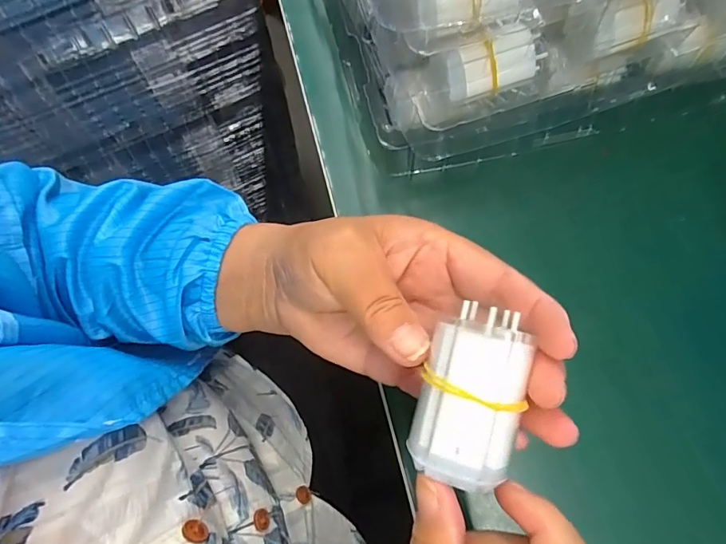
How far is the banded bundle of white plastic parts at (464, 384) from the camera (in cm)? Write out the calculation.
Edges: (495, 307), (449, 486)
Actual size ≈ 6.9 cm
Apparent size = √((495 − 449)² + (486 − 307)²) = 185 px
Focal length ≈ 470 px
Distance = focal length × actual size ÷ apparent size = 470 × 6.9 ÷ 185 = 17.5 cm
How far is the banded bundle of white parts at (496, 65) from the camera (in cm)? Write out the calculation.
Edges: (447, 78), (535, 51)
Actual size ≈ 5.5 cm
Apparent size = √((535 − 447)² + (78 − 51)²) = 92 px
Distance = focal length × actual size ÷ apparent size = 470 × 5.5 ÷ 92 = 28.1 cm
